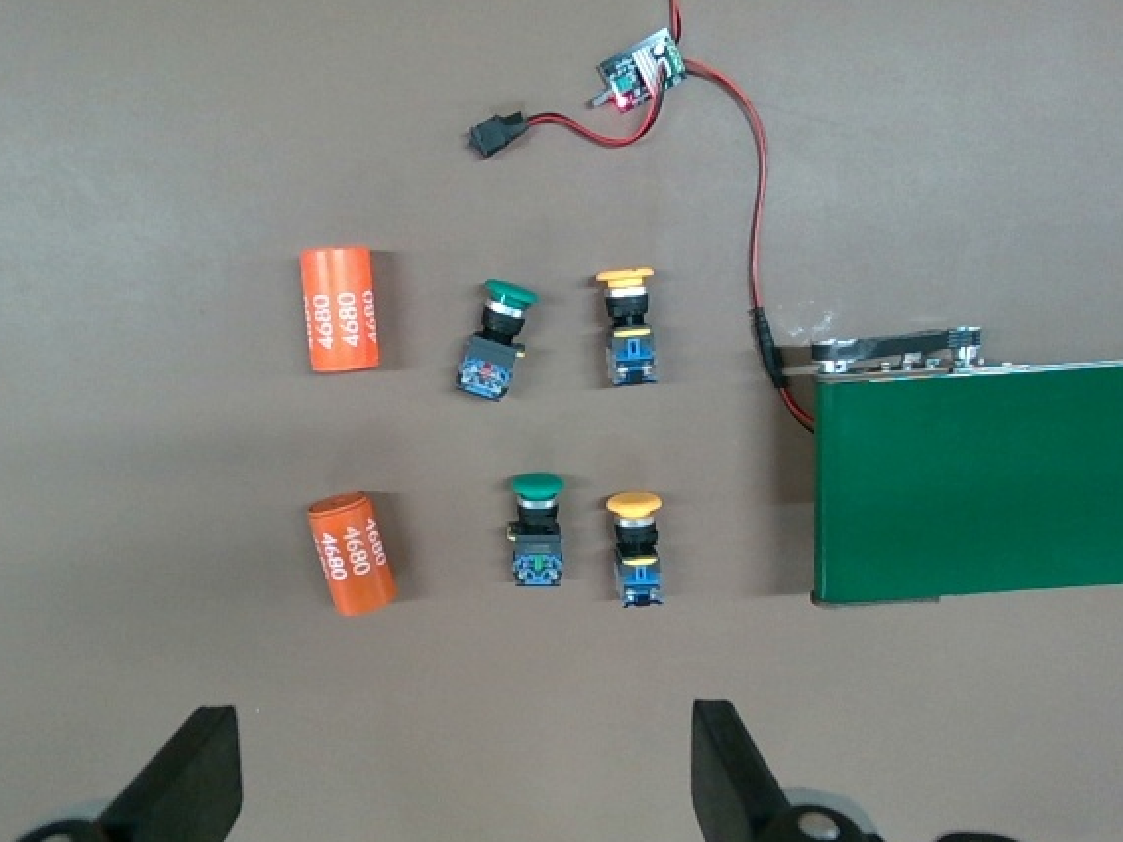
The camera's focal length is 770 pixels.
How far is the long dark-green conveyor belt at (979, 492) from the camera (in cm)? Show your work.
Real size ≈ 17.6 cm
Edges: (979, 329), (979, 593)
Size in pixels = 593 − 329 = 264 px
Distance from the camera = focal length × real size / size in pixels = 770 × 17.6 / 264 = 51.3 cm
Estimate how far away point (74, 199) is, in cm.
53.1
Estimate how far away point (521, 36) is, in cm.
51.1
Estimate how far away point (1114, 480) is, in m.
0.493
